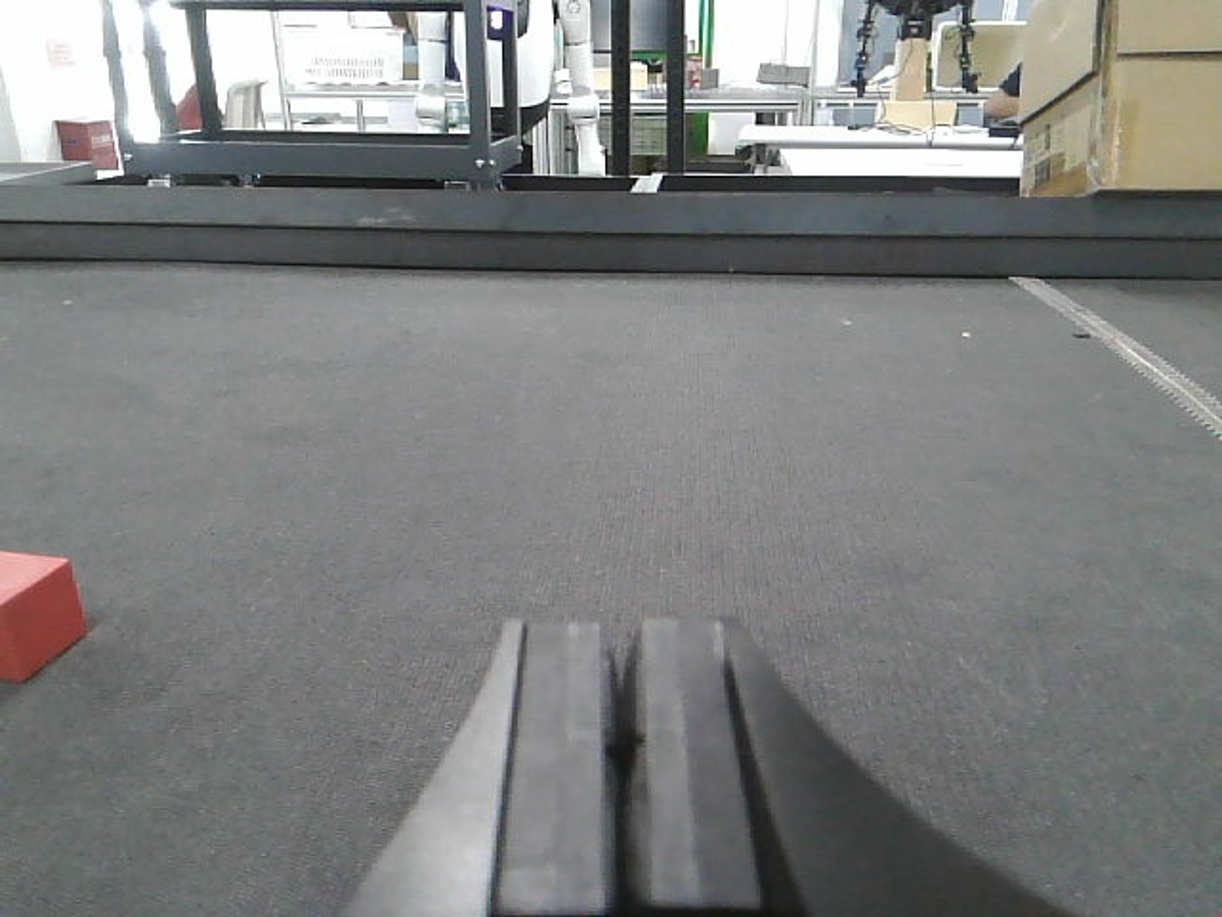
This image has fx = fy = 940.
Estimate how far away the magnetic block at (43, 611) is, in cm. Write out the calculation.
Actual size ~ 4.3 cm
Edges: (43, 556), (43, 667)
Size in pixels = 667 - 556 = 111 px
Depth = focal length * actual size / size in pixels = 940 * 4.3 / 111 = 36.4 cm
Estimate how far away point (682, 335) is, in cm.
77.4
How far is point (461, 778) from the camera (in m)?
0.09
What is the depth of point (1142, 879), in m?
0.27
